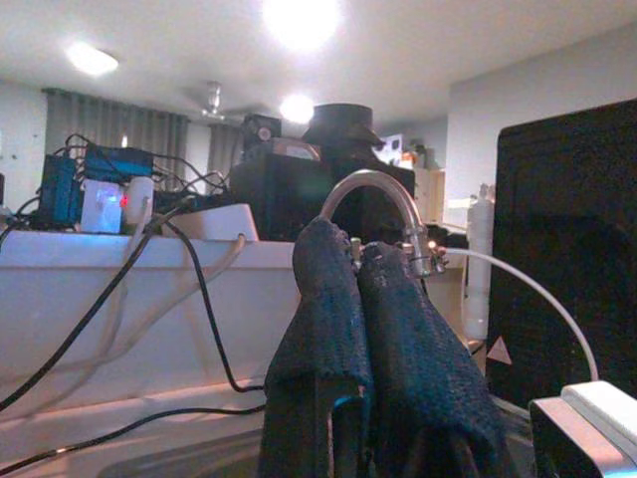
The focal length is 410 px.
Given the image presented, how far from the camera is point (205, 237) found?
0.500 metres

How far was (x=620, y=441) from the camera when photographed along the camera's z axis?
11.4 centimetres

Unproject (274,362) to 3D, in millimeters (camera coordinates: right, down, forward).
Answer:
(-8, 20, 67)

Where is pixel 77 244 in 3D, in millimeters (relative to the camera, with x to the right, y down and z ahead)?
(-262, 2, 430)

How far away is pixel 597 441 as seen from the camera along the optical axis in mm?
115

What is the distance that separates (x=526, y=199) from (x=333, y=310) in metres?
0.622

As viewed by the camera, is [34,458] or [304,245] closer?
[304,245]

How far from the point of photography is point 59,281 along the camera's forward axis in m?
0.426

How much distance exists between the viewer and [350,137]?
789 mm

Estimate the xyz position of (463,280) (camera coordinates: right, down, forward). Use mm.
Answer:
(257, 69, 733)

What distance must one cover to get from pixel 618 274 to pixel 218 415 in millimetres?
547

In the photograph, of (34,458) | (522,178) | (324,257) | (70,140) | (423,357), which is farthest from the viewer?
(522,178)

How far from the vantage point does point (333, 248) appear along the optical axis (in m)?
0.090

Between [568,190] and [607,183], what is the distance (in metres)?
0.046

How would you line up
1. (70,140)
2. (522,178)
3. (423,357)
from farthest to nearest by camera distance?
1. (522,178)
2. (70,140)
3. (423,357)

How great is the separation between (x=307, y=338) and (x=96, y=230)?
0.505m

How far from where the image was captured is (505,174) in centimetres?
63.0

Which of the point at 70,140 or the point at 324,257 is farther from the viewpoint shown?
the point at 70,140

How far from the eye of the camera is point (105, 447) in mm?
449

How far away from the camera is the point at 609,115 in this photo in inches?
20.43

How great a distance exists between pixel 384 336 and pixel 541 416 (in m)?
0.096

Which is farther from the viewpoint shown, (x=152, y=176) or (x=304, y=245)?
(x=152, y=176)

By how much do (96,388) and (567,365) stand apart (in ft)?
1.992
